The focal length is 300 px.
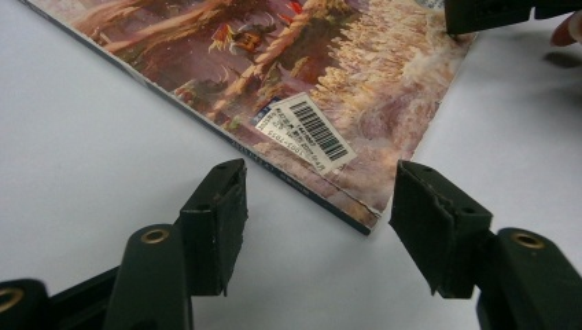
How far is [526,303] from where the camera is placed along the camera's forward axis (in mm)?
48

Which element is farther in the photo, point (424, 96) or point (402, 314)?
point (424, 96)

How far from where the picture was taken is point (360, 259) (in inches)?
4.31

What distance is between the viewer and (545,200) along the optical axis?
13.0cm

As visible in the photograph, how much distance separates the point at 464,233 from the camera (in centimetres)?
6.4

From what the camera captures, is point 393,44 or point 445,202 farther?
point 393,44

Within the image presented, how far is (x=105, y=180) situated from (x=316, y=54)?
109 millimetres

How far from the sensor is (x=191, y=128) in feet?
0.418

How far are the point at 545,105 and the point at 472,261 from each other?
0.141 m

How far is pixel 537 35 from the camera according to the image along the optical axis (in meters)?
0.187

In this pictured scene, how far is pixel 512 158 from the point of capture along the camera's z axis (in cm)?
13.9

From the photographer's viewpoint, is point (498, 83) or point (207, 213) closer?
point (207, 213)

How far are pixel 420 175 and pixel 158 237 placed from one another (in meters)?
0.068

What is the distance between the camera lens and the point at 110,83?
0.436 feet

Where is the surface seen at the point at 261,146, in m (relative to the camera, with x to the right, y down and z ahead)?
(-0.011, -0.007, 0.119)

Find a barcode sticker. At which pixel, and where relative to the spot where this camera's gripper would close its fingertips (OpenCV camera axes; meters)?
(308, 129), offset (-0.003, -0.021, 0.012)

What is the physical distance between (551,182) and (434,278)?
0.350 feet

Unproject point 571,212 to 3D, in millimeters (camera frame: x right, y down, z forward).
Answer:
(121, 21, 127)
